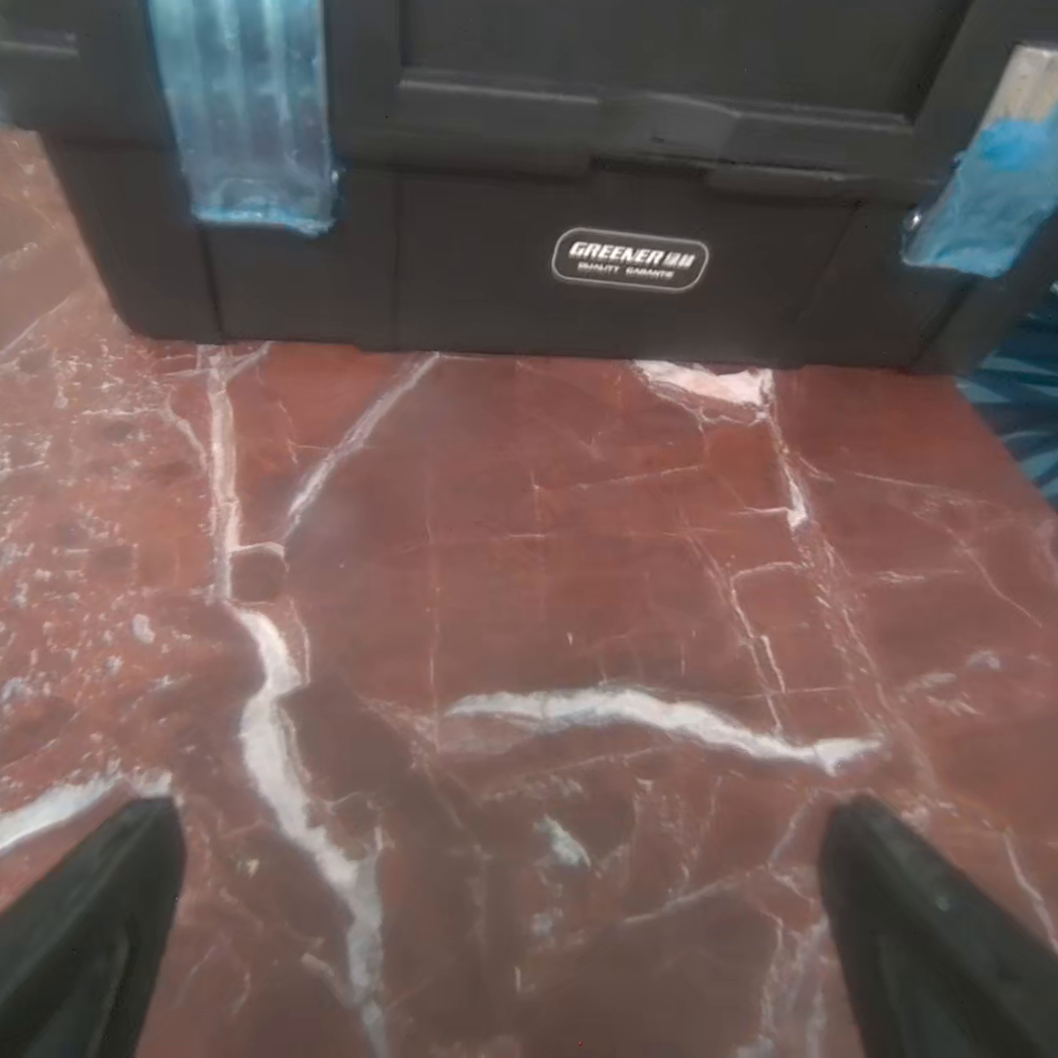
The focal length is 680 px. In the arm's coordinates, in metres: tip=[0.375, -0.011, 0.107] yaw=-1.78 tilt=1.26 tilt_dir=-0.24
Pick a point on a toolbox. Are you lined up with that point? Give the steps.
Toolbox: at (594, 108)
Going straight down, the gripper lands at: (457, 975)
Offset right in the image ~ 0.025 m
Offset up in the image ~ 0.189 m
Image right, in the arm's axes = (cos(yaw), sin(yaw)) = (cos(-1.78), sin(-1.78)) = (-0.208, -0.978)
Image up, in the arm's axes = (-sin(yaw), cos(yaw)) = (0.978, -0.208)
Move = offset right * image right + offset up * image up = 0.025 * (-0.208, -0.978) + 0.189 * (0.978, -0.208) = (0.180, -0.064) m
Goal = tip + move = (0.375, -0.011) + (0.180, -0.064) = (0.555, -0.075) m
Length of the move = sqrt(0.180**2 + (-0.064)**2) = 0.191 m
Lined up (within 0.02 m)? 0.191 >= 0.02, so no
